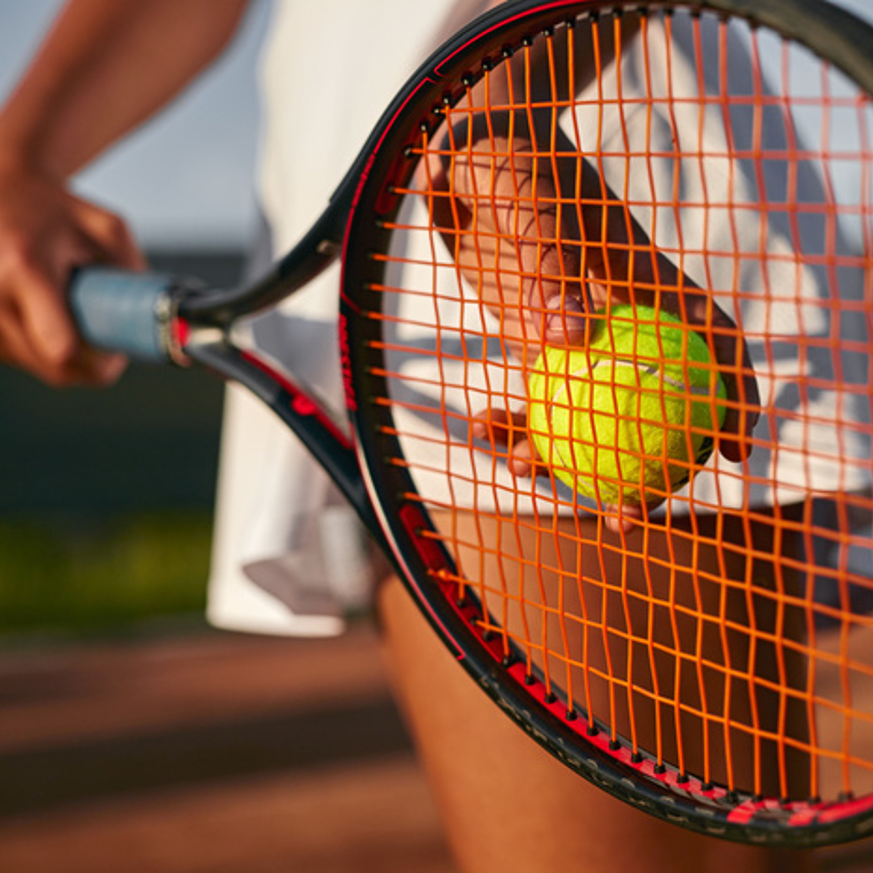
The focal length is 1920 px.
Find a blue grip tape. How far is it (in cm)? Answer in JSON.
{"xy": [120, 311], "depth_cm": 78.5}
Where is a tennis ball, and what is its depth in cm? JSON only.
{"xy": [626, 407], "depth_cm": 62.3}
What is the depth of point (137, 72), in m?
0.81
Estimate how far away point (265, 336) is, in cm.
76.0
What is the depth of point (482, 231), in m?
0.63
